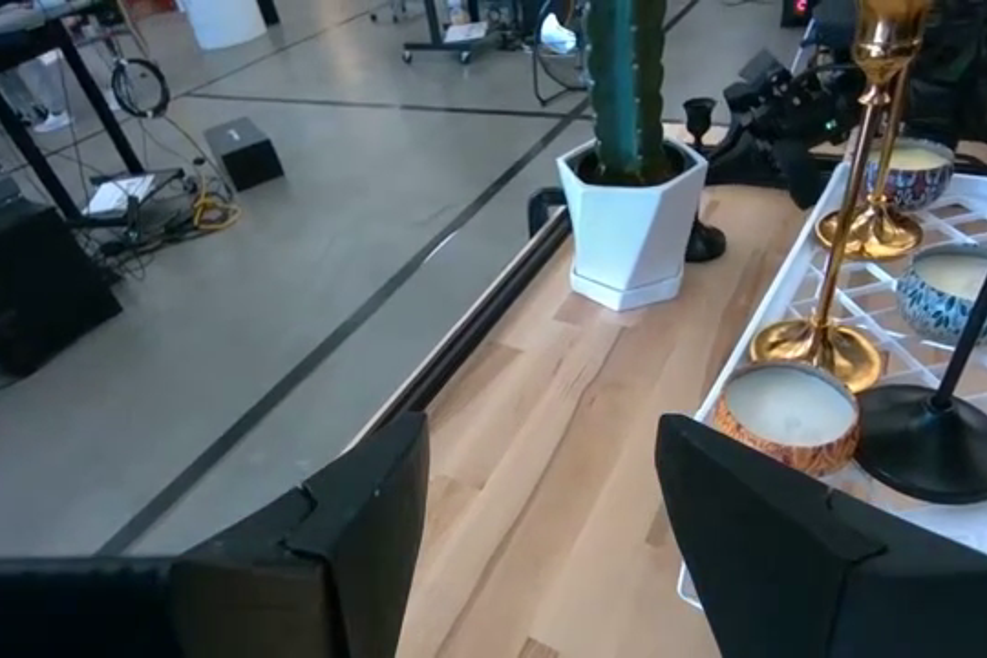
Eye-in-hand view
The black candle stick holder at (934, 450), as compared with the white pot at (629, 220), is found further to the right in the image.
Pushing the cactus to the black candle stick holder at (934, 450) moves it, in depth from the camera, closer
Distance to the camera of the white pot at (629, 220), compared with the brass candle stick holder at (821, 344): farther.
